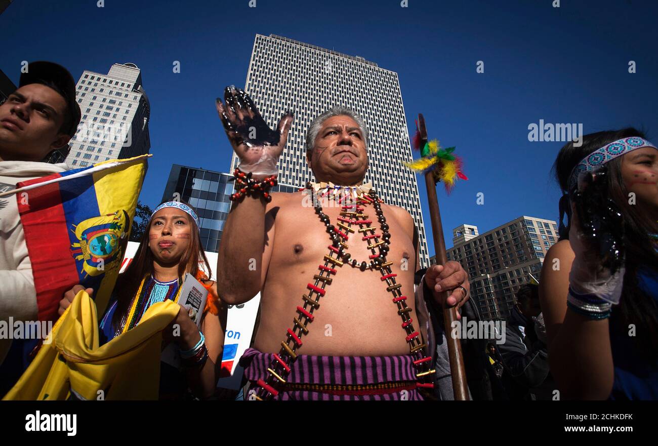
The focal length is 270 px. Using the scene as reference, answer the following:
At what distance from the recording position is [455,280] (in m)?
2.00

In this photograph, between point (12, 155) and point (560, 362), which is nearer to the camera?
point (560, 362)

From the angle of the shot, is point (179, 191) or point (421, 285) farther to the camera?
point (179, 191)

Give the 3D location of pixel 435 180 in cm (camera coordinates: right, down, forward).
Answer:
(98, -39, 251)

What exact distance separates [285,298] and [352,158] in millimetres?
1457

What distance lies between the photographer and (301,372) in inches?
63.4

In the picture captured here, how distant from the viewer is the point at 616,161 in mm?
2002

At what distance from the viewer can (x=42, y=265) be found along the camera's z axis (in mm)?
1962

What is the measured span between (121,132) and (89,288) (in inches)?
199

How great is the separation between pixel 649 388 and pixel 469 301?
1.19 m

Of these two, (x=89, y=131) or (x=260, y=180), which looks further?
(x=89, y=131)

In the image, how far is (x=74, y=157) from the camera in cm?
7119

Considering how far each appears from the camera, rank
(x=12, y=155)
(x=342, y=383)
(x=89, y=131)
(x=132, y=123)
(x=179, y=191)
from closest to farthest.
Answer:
(x=342, y=383) < (x=12, y=155) < (x=89, y=131) < (x=179, y=191) < (x=132, y=123)

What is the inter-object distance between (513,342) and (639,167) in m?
3.76

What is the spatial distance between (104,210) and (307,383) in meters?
2.33

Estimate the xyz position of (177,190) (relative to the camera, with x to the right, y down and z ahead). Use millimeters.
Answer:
(-24008, -5130, 42969)

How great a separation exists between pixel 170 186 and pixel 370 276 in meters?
46.0

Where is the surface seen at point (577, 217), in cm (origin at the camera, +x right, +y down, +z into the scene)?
(124, -3, 136)

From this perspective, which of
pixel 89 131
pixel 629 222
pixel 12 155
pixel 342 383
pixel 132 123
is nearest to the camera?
pixel 342 383

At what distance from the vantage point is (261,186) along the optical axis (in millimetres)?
1677

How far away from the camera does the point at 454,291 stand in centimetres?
201

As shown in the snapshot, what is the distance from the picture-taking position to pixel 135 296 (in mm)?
2869

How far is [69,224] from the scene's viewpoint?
7.22 feet
